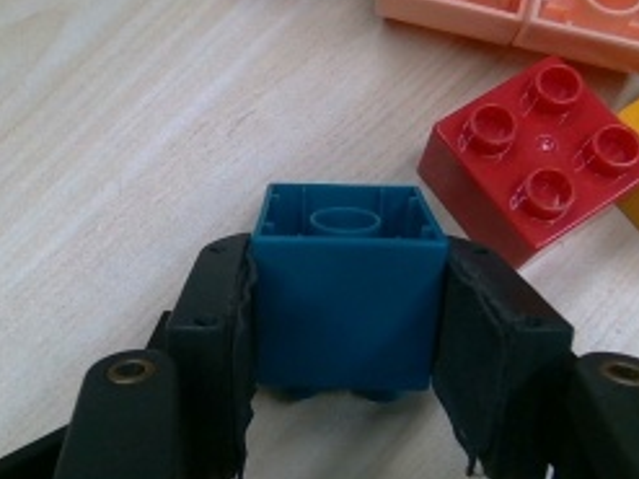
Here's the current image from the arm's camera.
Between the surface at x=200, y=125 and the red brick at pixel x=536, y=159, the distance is 75 millimeters.
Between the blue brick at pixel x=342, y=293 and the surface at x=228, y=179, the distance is 53 millimeters.
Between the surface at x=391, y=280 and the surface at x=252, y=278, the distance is 21 millimeters.
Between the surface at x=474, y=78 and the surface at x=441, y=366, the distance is 79 millimeters.
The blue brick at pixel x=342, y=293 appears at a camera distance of 88 millimeters.
